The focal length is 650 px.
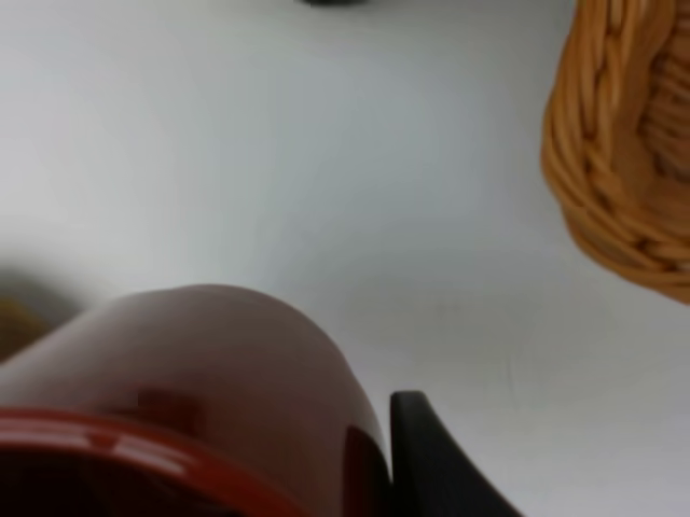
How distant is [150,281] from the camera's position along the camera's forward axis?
235 millimetres

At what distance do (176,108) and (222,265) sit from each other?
0.059m

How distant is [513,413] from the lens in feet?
0.751

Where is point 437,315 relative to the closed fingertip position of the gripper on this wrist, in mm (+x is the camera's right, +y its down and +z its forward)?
(28, -13, 110)

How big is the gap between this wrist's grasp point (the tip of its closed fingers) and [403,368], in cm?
11.2

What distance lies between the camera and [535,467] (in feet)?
0.752

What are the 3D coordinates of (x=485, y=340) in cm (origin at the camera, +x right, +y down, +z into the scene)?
(4.9, 2.7, 22.9)

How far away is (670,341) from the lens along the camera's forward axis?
22.6 cm

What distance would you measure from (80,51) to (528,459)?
8.47 inches

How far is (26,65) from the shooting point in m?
0.237

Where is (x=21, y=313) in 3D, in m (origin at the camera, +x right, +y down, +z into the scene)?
(-0.116, 0.018, 0.234)

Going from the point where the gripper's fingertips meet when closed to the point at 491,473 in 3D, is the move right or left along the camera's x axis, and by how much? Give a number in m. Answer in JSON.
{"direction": "right", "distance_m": 0.047}

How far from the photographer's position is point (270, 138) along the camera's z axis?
0.759 ft

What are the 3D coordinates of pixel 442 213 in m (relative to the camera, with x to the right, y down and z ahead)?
(0.034, -0.018, 0.228)

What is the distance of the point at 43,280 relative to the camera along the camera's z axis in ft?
0.781

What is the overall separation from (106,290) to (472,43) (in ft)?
0.514

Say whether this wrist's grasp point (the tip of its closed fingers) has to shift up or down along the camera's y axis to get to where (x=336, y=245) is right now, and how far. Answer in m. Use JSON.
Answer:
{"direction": "up", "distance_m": 0.037}

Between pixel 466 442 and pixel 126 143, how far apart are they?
6.34 inches

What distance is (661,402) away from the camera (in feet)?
0.745

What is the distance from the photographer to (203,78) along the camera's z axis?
232 millimetres

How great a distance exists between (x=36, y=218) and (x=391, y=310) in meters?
0.133

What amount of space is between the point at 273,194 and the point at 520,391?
111mm
